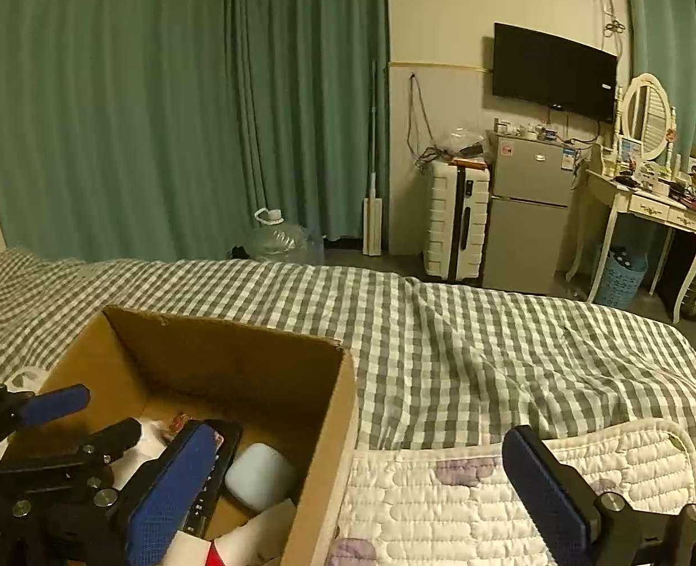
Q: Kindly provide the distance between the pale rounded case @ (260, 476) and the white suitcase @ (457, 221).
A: 58 inches.
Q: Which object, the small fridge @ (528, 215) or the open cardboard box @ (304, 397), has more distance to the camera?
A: The small fridge.
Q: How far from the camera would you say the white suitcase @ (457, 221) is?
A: 59 inches.
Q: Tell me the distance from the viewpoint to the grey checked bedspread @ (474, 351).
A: 12 inches.
